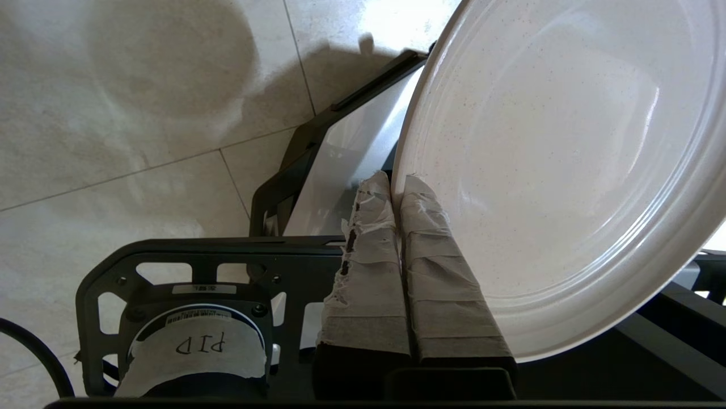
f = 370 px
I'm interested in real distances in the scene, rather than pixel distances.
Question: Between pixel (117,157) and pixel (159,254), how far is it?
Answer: 0.481 metres

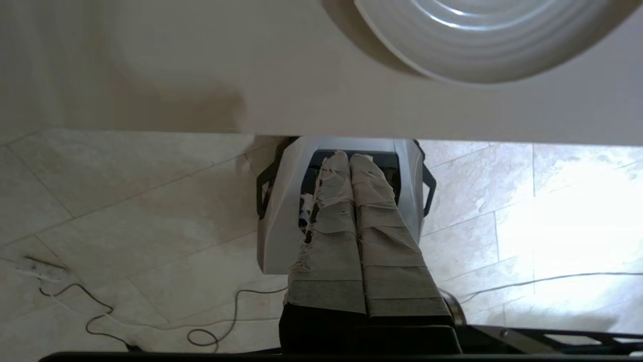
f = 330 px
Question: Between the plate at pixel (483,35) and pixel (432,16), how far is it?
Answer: 0.038 metres

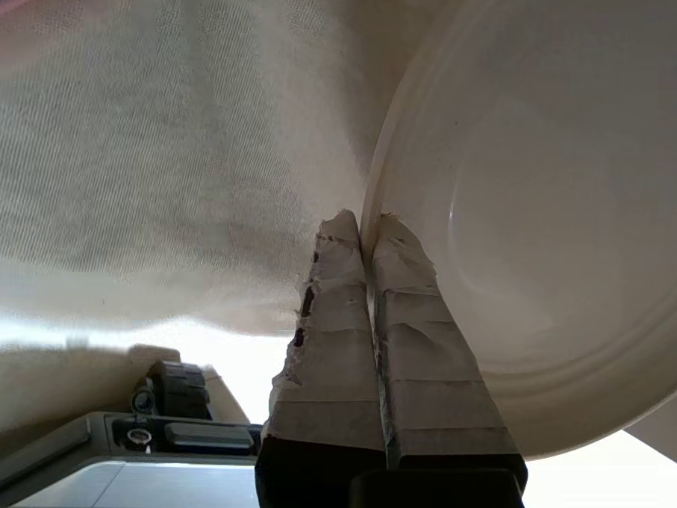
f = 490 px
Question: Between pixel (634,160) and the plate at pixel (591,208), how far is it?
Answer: 0.023 metres

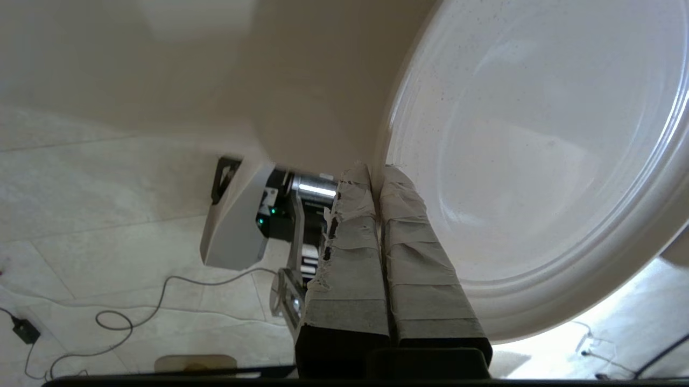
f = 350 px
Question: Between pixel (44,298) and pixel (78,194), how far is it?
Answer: 0.567 metres

